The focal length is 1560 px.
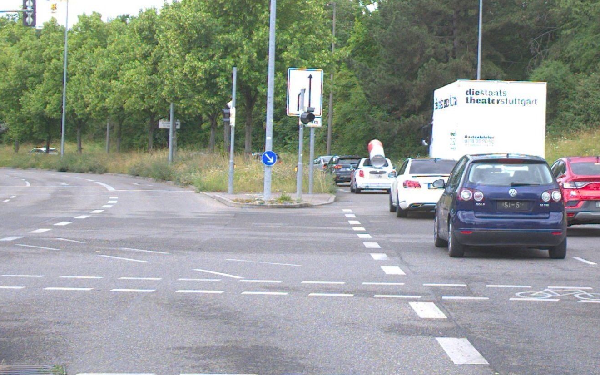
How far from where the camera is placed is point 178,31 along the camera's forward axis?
6984cm

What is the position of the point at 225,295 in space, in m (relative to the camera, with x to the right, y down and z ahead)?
(-0.77, 1.11, 16.16)

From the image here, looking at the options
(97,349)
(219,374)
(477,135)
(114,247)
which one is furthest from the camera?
(477,135)

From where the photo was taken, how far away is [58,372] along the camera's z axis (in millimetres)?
10585

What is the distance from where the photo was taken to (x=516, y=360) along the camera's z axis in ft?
36.8

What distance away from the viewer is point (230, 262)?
21430 millimetres

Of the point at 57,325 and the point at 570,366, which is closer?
the point at 570,366

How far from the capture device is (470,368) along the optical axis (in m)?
10.9

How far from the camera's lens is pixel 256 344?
39.0ft

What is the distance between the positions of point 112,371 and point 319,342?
209cm

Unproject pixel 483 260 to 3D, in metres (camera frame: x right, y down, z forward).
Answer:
(2.68, 1.06, 22.72)

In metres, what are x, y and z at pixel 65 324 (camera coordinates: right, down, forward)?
(-1.97, 1.14, 13.14)

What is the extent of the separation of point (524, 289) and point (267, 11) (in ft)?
153

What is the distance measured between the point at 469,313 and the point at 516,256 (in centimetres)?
930

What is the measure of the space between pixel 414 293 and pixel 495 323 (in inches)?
116

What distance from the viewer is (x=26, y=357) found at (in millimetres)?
11078

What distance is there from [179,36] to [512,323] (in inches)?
2250

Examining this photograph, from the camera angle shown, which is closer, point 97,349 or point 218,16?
point 97,349

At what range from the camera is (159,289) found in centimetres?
1665

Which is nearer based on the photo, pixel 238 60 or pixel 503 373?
pixel 503 373

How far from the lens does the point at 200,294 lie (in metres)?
16.1

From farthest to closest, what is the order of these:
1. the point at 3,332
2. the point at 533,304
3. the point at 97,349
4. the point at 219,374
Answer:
the point at 533,304, the point at 3,332, the point at 97,349, the point at 219,374

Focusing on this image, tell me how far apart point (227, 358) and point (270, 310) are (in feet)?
11.2
